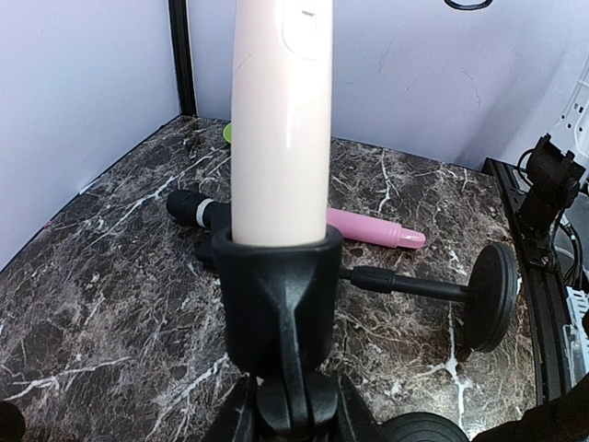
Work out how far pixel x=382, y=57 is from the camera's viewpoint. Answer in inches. About 21.4 in.
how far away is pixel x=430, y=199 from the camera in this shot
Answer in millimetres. That's 468 mm.
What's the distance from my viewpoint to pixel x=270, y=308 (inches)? I'd say 3.3 in.
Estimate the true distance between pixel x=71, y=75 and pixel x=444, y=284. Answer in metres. The distance is about 0.618 m.
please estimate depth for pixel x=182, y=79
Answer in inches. Pixel x=182, y=79 sits about 27.3 in away.
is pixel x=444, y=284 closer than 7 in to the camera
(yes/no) No.
